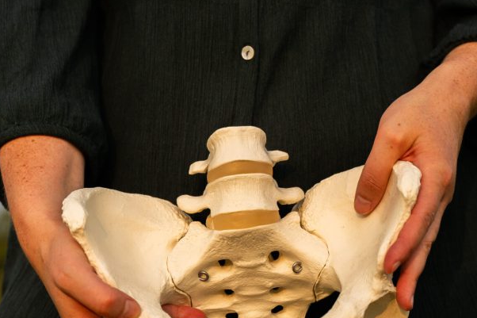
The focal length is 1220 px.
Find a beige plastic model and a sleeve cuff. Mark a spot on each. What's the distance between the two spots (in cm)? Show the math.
Beige plastic model: pixel (250, 281), depth ≈ 85.0 cm
Sleeve cuff: pixel (36, 128), depth ≈ 86.8 cm
Gap in the image plane ≈ 18.6 cm
Depth gap = 86.8 - 85.0 = 1.8 cm
Distance = √(gap in the image plane² + depth gap²) = √(18.6² + 1.8²) = 18.7 cm
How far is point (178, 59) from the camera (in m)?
0.932
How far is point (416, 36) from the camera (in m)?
0.980
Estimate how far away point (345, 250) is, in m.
0.848
